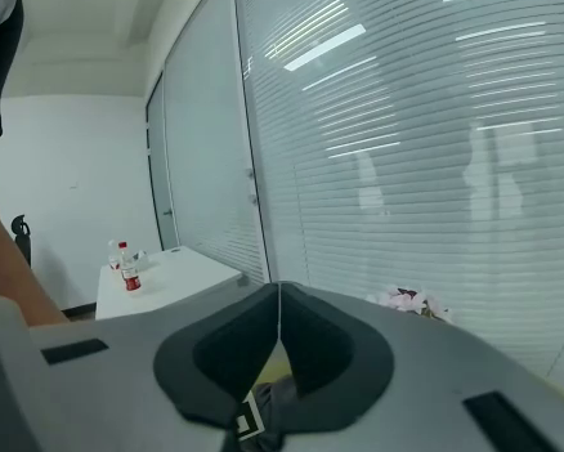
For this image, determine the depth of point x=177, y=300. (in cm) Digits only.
68.7
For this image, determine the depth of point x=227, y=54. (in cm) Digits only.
62.3
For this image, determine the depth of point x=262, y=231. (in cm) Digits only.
71.3
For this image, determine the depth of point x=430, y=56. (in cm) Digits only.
24.4
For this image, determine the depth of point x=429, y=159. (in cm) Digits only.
32.9
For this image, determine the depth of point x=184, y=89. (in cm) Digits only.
95.4
